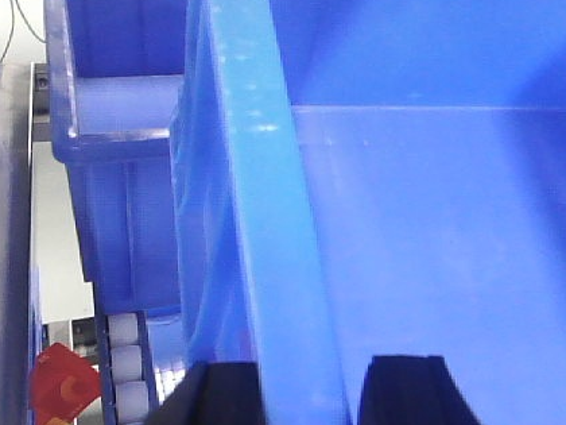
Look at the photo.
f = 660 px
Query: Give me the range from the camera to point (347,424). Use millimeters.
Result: 117 millimeters
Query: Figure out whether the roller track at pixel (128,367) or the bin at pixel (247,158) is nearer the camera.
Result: the bin
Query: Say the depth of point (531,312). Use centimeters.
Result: 32.2 centimeters
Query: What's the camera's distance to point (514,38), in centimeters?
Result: 34.4 centimeters
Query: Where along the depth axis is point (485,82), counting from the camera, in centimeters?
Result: 37.0 centimeters
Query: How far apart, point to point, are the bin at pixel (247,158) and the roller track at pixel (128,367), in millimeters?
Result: 474 millimeters
